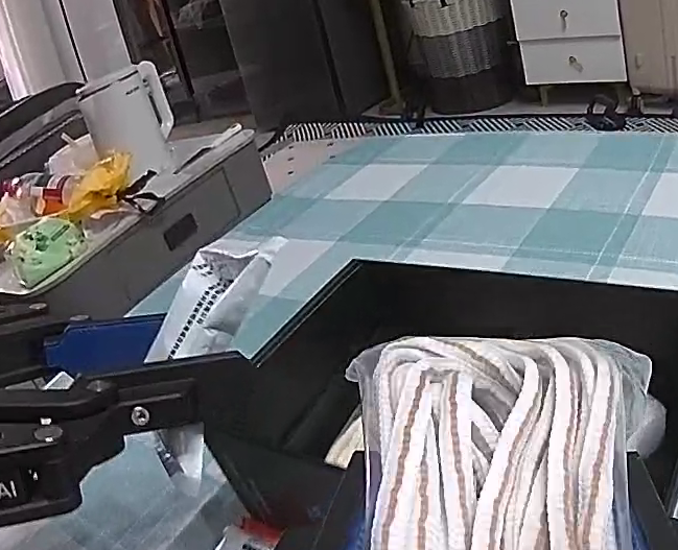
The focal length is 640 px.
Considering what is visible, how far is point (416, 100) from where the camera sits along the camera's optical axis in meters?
2.30

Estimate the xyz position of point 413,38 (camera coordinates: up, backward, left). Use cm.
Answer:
(83.5, -214.9, -23.0)

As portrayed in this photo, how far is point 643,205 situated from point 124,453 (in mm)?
385

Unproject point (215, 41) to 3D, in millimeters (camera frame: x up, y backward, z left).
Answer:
(1033, -2718, 591)

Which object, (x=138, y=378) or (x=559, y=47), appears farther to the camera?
(x=559, y=47)

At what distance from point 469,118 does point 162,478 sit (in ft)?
6.35

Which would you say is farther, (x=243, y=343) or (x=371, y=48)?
(x=371, y=48)

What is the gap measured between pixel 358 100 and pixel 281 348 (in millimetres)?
2241

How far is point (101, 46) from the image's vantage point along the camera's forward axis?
3.04 meters

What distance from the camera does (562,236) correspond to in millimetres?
417

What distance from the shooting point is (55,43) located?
10.663 ft

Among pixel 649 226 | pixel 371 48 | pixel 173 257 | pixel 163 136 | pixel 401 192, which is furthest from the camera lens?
pixel 371 48

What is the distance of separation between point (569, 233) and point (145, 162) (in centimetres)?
97.4

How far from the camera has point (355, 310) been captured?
30.6 centimetres

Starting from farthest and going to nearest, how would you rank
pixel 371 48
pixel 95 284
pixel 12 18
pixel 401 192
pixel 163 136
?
1. pixel 12 18
2. pixel 371 48
3. pixel 163 136
4. pixel 95 284
5. pixel 401 192

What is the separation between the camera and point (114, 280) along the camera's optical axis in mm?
1010

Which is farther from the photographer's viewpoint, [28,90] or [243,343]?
[28,90]

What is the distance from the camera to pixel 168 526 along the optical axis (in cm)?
29.5

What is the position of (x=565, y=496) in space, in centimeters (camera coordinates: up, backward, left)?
(-3.6, -9.6, -3.6)

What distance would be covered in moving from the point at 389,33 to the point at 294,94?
44.9 cm

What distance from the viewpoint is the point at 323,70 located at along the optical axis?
2.35m

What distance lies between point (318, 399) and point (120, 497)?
5.24 inches

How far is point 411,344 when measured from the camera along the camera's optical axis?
0.441ft
